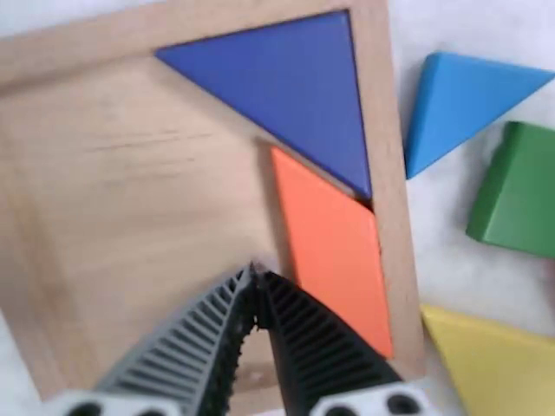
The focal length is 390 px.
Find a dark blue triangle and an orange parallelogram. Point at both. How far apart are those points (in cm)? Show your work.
Dark blue triangle: pixel (286, 74), depth ≈ 9.9 cm
Orange parallelogram: pixel (332, 231), depth ≈ 11.0 cm
Offset in the image plane ≈ 4.3 cm
Depth offset = 11.0 - 9.9 = 1.1 cm
Straight-line distance = √(offset in the image plane² + depth offset²) = √(4.3² + 1.1²) = 4.4 cm
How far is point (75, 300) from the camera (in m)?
0.119
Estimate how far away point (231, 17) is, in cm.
9.5
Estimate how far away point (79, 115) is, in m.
0.105
